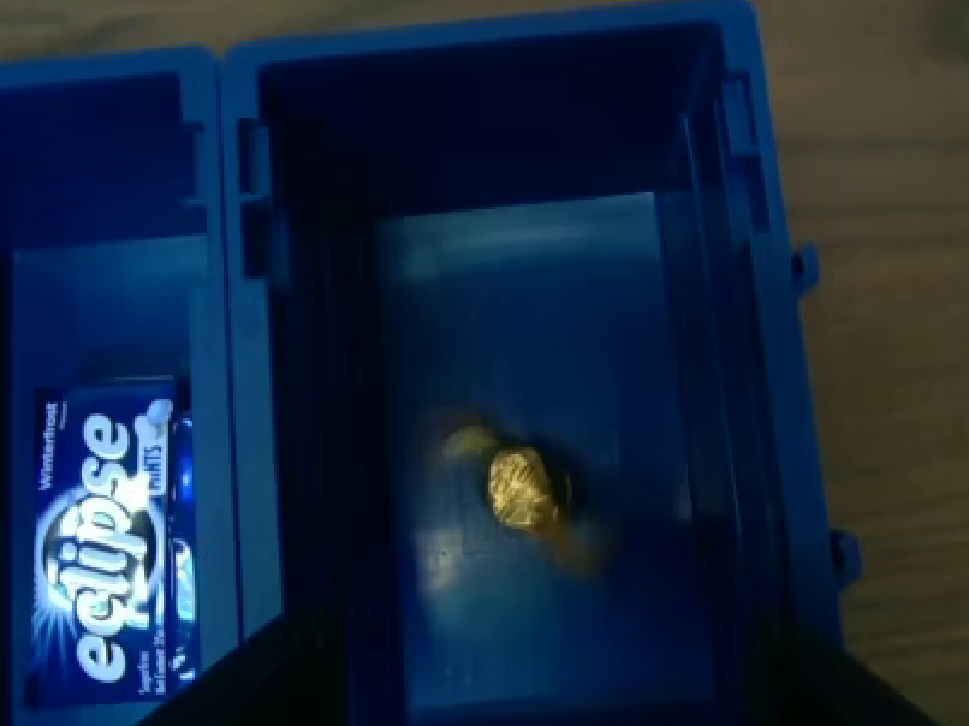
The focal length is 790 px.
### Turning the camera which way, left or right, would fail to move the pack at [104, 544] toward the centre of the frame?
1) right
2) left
1)

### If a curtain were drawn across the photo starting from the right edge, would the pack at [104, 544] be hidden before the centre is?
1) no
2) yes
1)

